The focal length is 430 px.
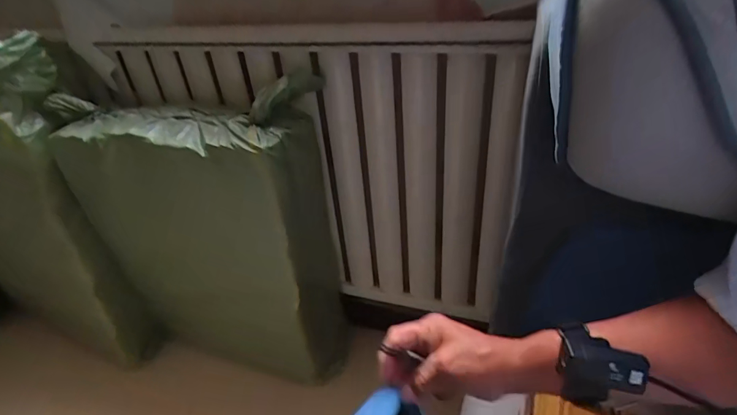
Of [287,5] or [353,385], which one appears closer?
[287,5]

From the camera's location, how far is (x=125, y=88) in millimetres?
937

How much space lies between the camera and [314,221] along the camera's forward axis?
36.36 inches

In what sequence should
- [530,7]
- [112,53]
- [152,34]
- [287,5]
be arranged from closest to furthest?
1. [530,7]
2. [287,5]
3. [112,53]
4. [152,34]

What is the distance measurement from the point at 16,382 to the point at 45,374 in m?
0.07

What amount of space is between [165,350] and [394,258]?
0.68 m

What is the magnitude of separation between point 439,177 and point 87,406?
1.04 m

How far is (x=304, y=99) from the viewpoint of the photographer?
2.689ft

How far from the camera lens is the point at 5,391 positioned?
1.10 metres

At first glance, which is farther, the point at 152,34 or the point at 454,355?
the point at 152,34

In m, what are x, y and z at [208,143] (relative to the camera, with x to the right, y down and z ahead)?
(-0.271, -0.109, 0.726)

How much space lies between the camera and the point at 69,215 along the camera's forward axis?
933mm

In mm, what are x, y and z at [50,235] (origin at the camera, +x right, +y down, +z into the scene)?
(-707, 62, 950)

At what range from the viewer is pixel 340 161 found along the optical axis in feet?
3.28

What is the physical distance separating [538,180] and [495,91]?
213 millimetres

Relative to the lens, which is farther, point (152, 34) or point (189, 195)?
point (152, 34)

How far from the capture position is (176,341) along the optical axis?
1.16 meters

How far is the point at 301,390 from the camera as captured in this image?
106.7 cm

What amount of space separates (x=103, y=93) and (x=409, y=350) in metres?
0.91

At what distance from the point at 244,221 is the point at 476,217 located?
0.47 m

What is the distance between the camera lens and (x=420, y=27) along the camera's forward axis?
63.6 cm

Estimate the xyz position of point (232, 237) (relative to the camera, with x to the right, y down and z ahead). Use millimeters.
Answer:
(-289, 65, 909)

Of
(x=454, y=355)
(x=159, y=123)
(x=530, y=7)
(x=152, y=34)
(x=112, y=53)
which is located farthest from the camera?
(x=152, y=34)
